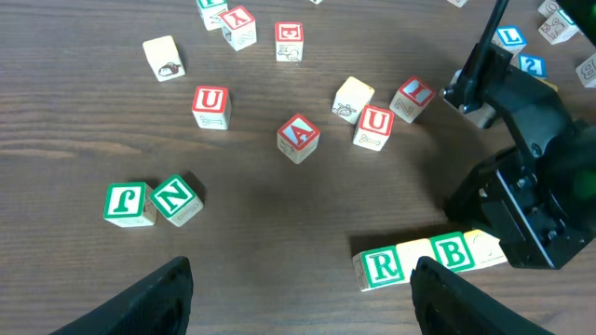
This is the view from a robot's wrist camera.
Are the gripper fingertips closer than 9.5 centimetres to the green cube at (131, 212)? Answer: no
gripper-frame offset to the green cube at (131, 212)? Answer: 13.4 centimetres to the left, 6.5 centimetres down, 12.9 centimetres forward
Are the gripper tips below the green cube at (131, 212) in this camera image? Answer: yes
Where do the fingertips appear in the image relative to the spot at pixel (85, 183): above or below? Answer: below
